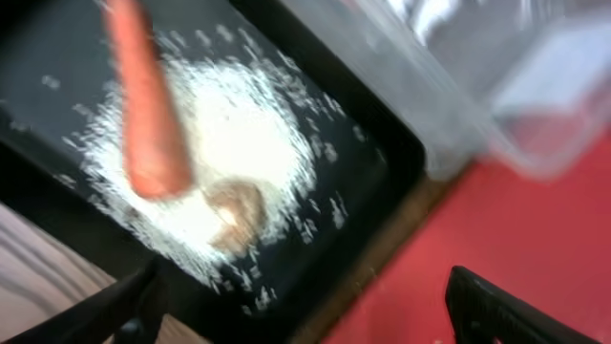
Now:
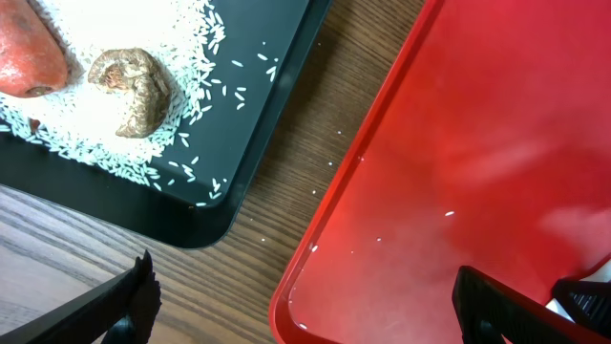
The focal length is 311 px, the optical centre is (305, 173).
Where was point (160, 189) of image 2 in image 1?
[218, 292]
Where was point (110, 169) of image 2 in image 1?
[182, 266]
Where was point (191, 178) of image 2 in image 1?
[248, 288]
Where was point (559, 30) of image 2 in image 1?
[539, 240]
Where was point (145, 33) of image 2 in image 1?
[256, 171]
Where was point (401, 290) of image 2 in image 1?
out of view
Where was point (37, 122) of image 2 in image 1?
[139, 214]
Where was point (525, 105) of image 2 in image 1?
[510, 287]
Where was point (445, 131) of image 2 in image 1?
hidden
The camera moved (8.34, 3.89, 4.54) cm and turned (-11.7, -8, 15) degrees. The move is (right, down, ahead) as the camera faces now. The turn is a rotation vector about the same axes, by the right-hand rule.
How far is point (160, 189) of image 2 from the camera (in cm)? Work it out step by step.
In image 1: (218, 292)
Lens distortion: small
With the camera's turn undone = (218, 292) rotated by (11.7, 8, -15) degrees = (290, 234)
Disparity in x = 290 - 160 = 130 px
Pixels from centre = 290 - 305 = -15 px
Depth = (focal length × move right - pixels from centre × move ahead) / disparity = (311 × 8.34 - (-15) × 4.54) / 130 = (2593.74 - (-68.1)) / 130 = 2661.84 / 130 = 20.5 cm
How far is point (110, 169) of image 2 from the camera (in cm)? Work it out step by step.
In image 1: (182, 266)
Lens distortion: small
With the camera's turn undone = (182, 266) rotated by (11.7, 8, -15) degrees = (251, 219)
Disparity in x = 251 - 110 = 141 px
Pixels from centre = 251 - 305 = -54 px
Depth = (focal length × move right - pixels from centre × move ahead) / disparity = (311 × 8.34 - (-54) × 4.54) / 141 = (2593.74 - (-245.16)) / 141 = 2838.9 / 141 = 20.1 cm
